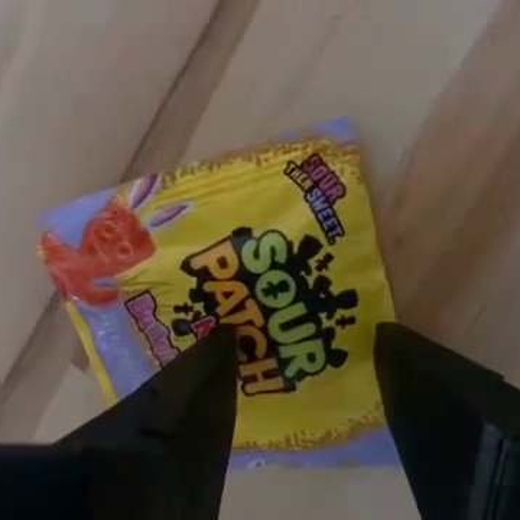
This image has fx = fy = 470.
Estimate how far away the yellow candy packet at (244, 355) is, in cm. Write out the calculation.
Physical size: about 7.5 cm
Edge pixels: (188, 165), (277, 463)
Size in pixels = sqrt((277 - 188)^2 + (463 - 165)^2) = 311 px
Distance from the camera = focal length * physical size / size in pixels = 470 * 7.5 / 311 = 11.3 cm
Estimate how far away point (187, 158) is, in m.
0.11
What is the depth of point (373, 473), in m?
0.11
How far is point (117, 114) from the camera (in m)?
0.11
